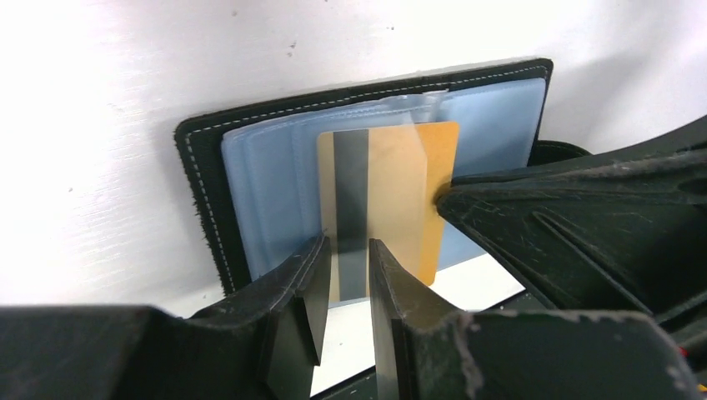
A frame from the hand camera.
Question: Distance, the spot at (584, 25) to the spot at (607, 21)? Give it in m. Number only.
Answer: 0.015

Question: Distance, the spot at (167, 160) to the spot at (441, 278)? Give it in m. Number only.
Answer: 0.159

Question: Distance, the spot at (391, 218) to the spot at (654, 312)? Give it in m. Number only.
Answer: 0.095

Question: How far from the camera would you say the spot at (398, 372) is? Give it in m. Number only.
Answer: 0.053

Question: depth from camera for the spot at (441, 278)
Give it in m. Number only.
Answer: 0.214

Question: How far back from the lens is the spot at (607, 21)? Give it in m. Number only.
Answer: 0.166

